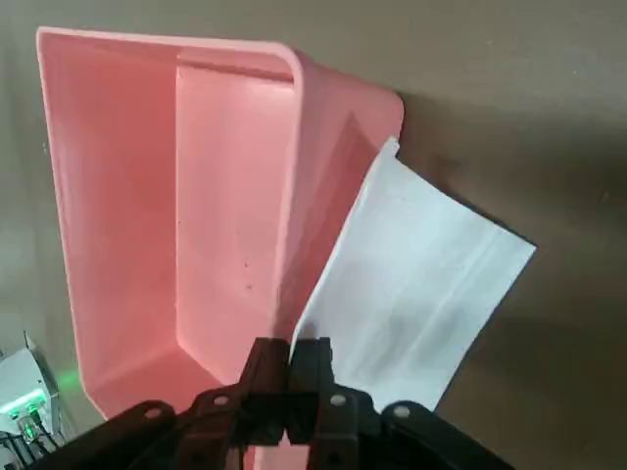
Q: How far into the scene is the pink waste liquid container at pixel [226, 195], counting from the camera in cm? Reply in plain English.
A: 31.8 cm.
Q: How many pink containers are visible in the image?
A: There is one pink container visible.
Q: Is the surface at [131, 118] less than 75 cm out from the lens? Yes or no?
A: yes
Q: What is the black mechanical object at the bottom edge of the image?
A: It is a gripper.
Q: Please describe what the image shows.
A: The image shows an open pink plastic container beside a flat, white, paper-like item on a brownish-grey surface, with a black gripper at the bottom edge and a pale device with a green light at the lower left.
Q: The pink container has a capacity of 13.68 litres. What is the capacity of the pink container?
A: The capacity of the pink container is 13.68 litres.
